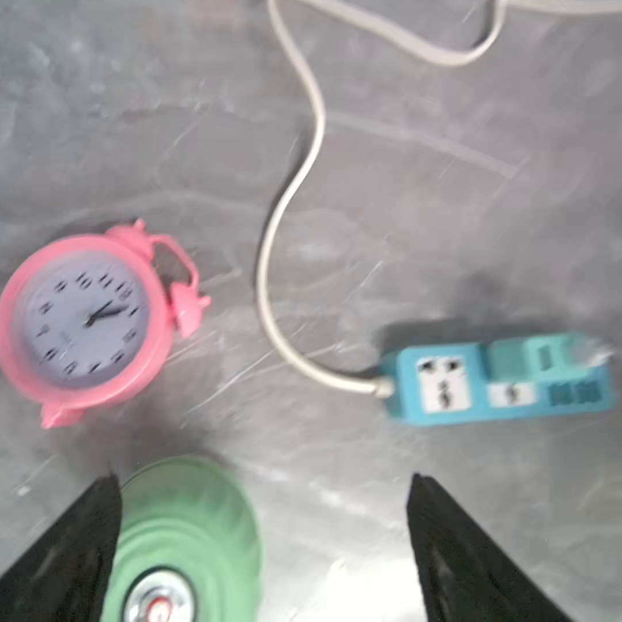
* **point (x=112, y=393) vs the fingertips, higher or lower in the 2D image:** higher
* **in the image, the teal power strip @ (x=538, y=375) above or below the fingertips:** above
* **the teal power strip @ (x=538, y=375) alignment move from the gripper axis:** 164 mm right; 69 mm down
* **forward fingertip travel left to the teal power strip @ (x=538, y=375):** 123 mm
